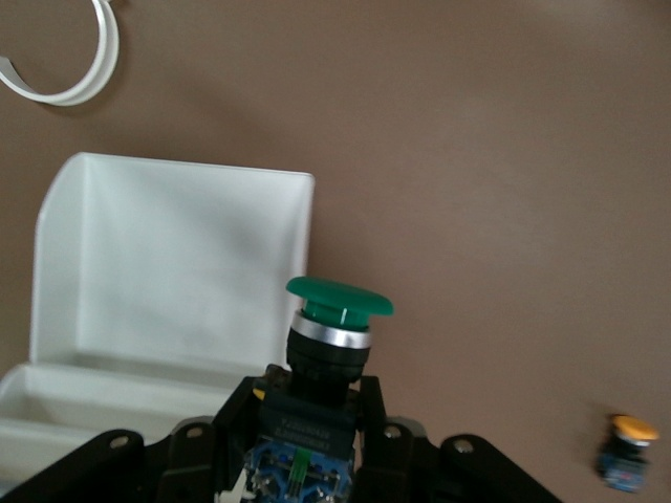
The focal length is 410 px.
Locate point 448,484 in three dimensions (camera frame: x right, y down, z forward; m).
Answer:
(0.028, 0.059, 0.103)

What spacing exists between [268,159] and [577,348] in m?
0.43

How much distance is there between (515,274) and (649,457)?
0.917 ft

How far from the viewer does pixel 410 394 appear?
1.671ft

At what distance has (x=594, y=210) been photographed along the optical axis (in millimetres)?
460

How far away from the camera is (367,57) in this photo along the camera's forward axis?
1.523 ft

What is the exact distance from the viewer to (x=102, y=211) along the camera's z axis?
446 mm

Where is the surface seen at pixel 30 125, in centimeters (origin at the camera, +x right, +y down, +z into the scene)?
(-39.1, -16.3, 51.2)

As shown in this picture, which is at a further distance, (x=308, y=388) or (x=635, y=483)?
(x=635, y=483)

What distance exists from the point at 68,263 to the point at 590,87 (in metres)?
0.60

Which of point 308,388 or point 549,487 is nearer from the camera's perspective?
point 308,388

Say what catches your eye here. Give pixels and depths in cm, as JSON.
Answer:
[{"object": "button", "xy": [339, 314], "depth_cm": 13.8}]

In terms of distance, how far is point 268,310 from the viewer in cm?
44.6

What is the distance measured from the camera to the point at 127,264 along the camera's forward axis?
45.4 cm

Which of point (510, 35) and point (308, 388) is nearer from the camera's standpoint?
point (308, 388)

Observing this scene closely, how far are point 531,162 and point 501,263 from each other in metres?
0.12

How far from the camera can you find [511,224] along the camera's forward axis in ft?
1.55

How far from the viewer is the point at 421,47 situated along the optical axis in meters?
0.46
